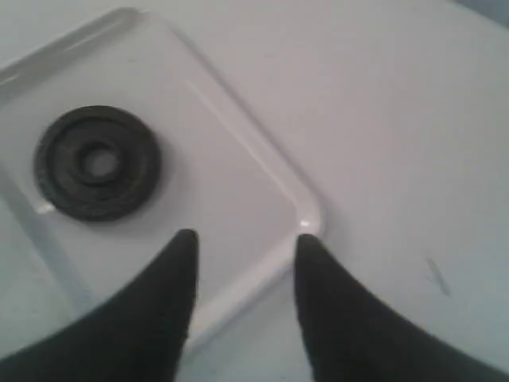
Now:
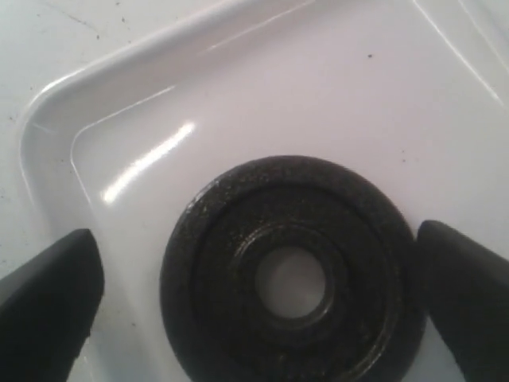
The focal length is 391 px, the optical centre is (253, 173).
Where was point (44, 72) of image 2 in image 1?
out of view
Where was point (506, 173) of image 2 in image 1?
[212, 124]
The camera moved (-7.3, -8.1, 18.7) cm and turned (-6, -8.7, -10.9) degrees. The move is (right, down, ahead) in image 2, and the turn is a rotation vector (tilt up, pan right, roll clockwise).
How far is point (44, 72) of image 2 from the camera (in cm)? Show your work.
Match in image 1: out of view, so can't triangulate
Depth by eye ≈ 18.0 cm
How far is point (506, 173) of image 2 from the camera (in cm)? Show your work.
Match in image 1: (212, 124)
Lens distortion: small
Corrected for the turn = (212, 124) rotated by (6, 8.7, 10.9) degrees = (285, 81)
Parallax in x = 285 - 506 = -221 px
Pixels from centre = 285 - 253 = 32 px
Depth = (focal length · move right - pixels from centre · move ahead) / parallax = (391 · (-7.3) - 32 · 18.7) / (-221) = (-2854.3 - 598.4) / (-221) = -3452.7 / (-221) = 15.6 cm
